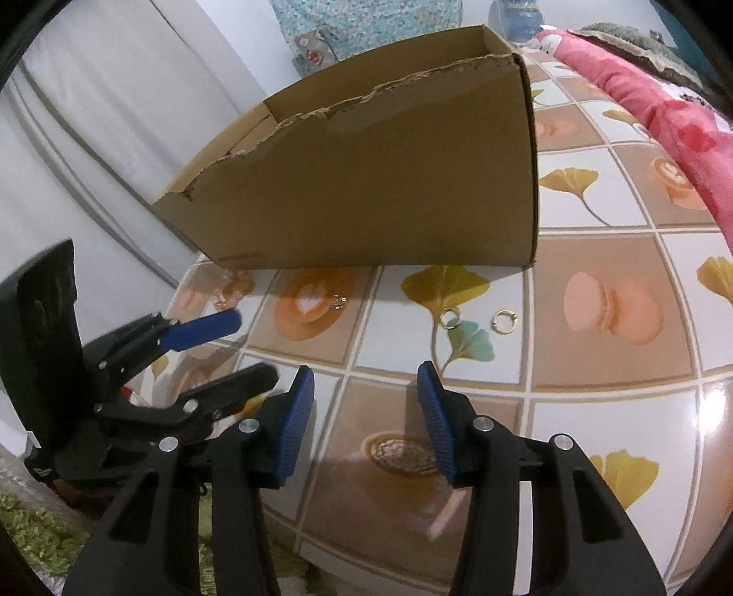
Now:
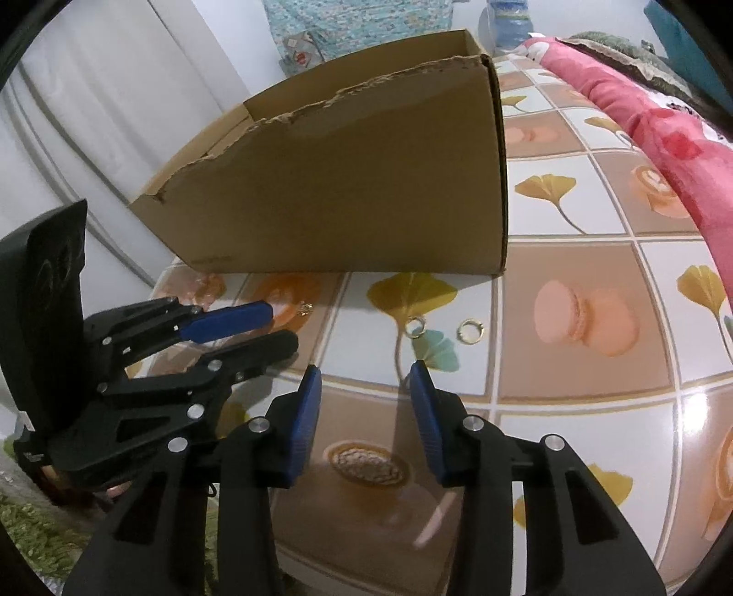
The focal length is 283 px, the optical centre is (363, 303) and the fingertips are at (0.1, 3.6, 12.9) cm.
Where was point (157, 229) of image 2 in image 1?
[183, 227]
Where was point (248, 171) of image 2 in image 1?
[279, 166]
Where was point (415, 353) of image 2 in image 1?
[451, 344]
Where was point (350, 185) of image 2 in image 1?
[385, 180]
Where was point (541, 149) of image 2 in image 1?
[562, 143]
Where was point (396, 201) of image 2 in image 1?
[431, 194]
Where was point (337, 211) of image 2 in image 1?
[372, 205]
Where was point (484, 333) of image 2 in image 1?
[517, 323]
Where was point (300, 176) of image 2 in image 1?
[335, 171]
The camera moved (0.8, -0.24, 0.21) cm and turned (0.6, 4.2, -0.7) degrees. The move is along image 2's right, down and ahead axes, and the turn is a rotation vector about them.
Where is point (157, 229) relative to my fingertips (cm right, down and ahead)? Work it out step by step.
Match in image 1: (183, 227)
Lens distortion: too large to triangulate
Estimated depth ≈ 20.3 cm
Right of the camera ≈ -18.9 cm
Down from the camera ≈ -6.8 cm
From the fingertips = (right, down, depth) - fingertips = (-18.9, -6.8, 20.3) - (0.1, 3.6, 12.9) = (-19.0, -10.4, 7.4) cm
Between the fingers? no
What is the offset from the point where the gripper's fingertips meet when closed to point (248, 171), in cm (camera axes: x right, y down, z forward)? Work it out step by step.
Match in image 1: (279, 166)
Lens distortion: too large to triangulate
Estimated depth ≈ 12.2 cm
Right of the camera ≈ -5.8 cm
Down from the camera ≈ -6.6 cm
From the fingertips = (right, down, depth) - fingertips = (-5.8, -6.6, 12.2) - (0.1, 3.6, 12.9) = (-5.9, -10.2, -0.7) cm
Between the fingers? no
